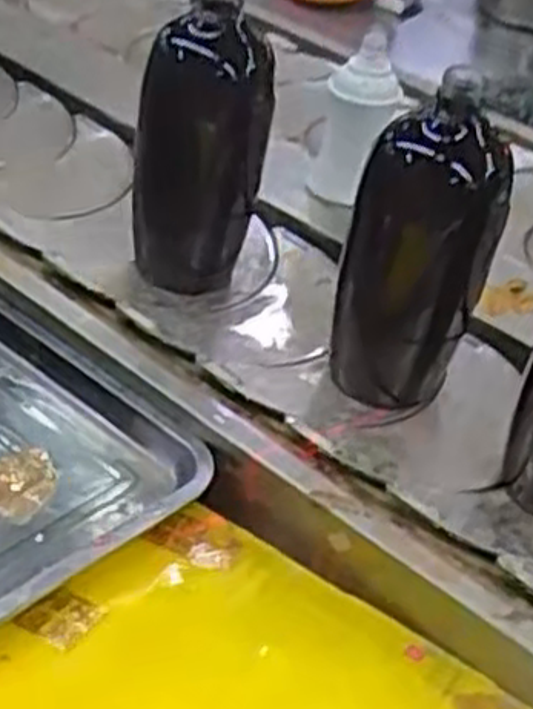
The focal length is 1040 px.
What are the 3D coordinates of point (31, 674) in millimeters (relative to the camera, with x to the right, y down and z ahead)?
(-115, 157, 492)

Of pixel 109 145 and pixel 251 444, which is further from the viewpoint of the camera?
pixel 109 145

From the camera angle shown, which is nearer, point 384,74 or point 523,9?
point 384,74

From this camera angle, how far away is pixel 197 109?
0.713 metres

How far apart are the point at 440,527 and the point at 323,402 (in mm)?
124

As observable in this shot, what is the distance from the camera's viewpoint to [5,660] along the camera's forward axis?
49.5 cm

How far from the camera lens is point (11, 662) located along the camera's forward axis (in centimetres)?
49.5

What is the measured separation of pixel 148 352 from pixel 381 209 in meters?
0.175

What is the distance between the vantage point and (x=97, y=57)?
104.5 centimetres

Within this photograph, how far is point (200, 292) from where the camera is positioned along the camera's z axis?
2.522 ft

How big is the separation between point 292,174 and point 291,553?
1.289ft

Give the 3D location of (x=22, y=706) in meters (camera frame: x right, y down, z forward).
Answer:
(-0.116, 0.167, 0.474)

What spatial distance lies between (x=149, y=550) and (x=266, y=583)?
68 millimetres

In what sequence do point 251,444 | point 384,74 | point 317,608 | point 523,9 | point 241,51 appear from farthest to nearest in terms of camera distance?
point 523,9 > point 384,74 > point 241,51 > point 251,444 > point 317,608

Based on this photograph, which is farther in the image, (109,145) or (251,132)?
(109,145)

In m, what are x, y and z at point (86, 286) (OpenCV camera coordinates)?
(-0.128, -0.048, 0.743)

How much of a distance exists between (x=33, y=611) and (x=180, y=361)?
22.2 cm

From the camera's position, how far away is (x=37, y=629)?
0.517 m

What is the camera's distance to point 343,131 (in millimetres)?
879

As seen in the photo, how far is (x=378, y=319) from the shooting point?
0.675m

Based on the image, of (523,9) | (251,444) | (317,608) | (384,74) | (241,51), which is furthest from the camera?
(523,9)

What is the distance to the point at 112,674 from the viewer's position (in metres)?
0.498

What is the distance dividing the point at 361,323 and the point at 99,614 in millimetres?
259
